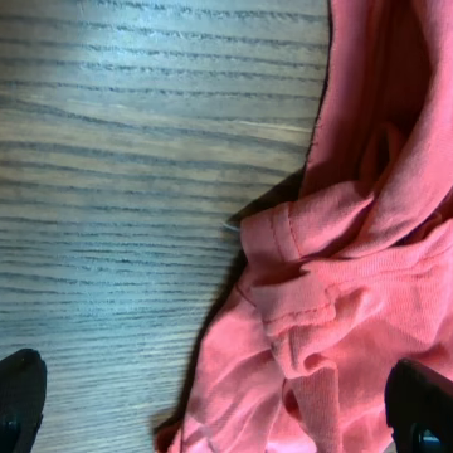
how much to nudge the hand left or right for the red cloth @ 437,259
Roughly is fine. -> For the fingers to line up with the red cloth @ 437,259, the hand should shift 3 inches to the right.
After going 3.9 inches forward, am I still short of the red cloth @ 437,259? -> Nope
